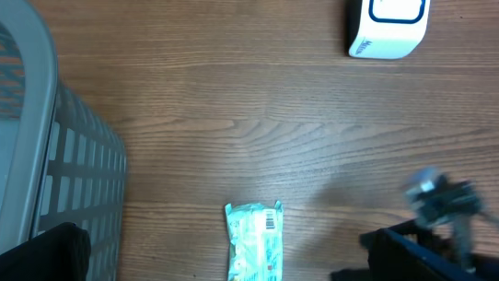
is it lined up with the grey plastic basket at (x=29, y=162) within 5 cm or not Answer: no
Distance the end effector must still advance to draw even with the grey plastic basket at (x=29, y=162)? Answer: 5.9 cm
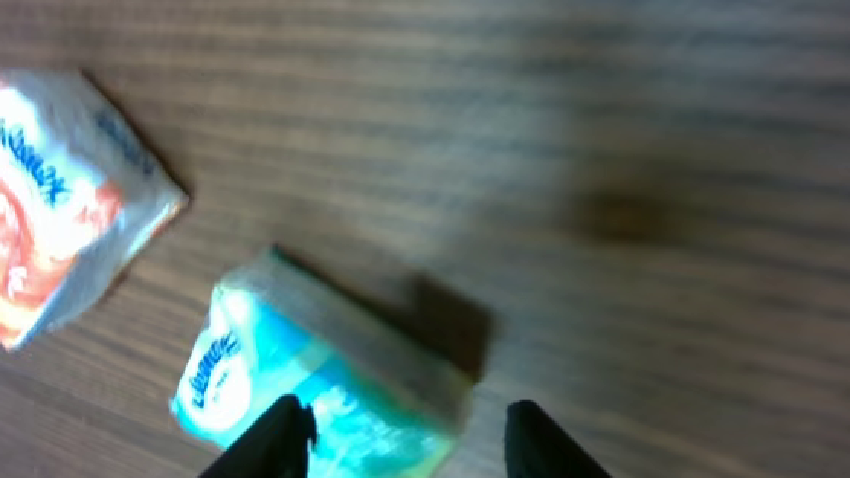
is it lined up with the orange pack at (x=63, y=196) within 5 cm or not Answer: no
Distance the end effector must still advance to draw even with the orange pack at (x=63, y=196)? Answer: 4.7 cm
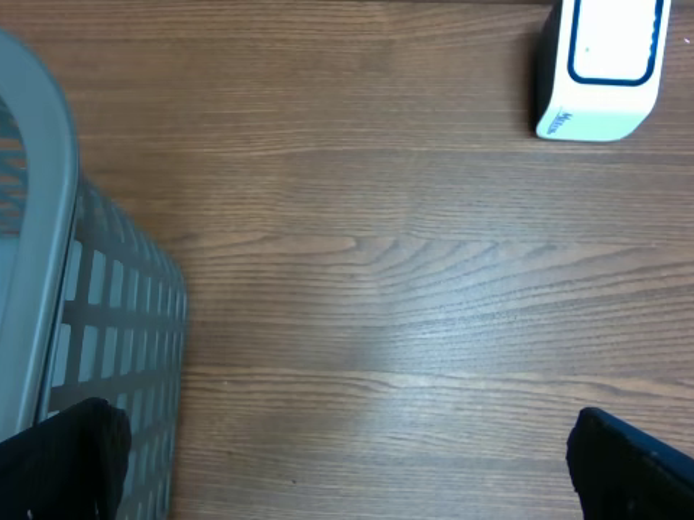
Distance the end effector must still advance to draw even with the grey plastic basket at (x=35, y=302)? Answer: 5.9 cm
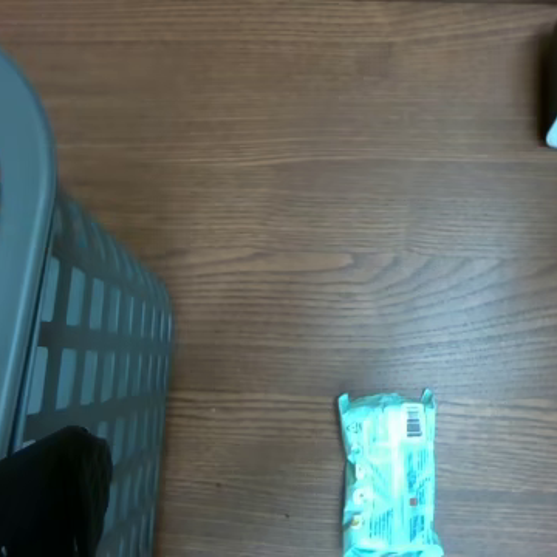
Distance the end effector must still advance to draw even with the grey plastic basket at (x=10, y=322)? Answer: 5.9 cm
